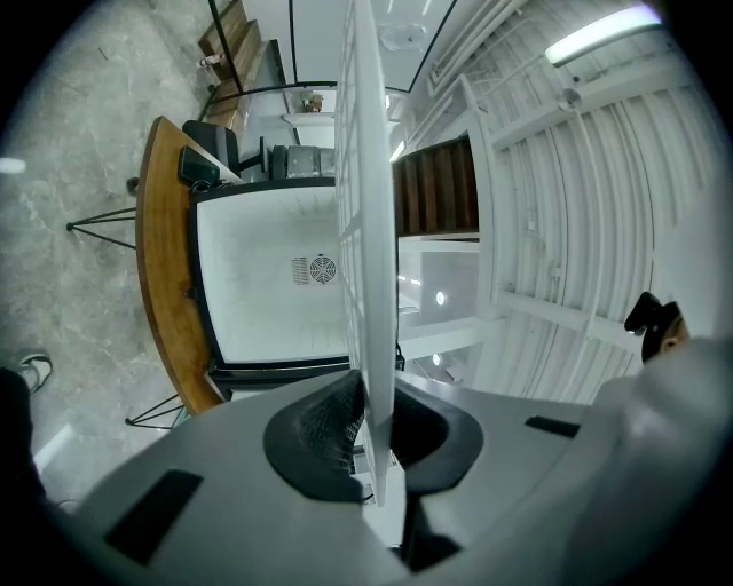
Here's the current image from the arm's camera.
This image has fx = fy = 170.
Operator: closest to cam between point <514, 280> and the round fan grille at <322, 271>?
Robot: the round fan grille at <322, 271>
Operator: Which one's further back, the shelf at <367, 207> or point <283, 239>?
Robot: point <283, 239>
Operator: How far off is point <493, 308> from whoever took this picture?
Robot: 155.9 cm
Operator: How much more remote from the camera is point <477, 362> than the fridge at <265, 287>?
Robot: 123.7 cm
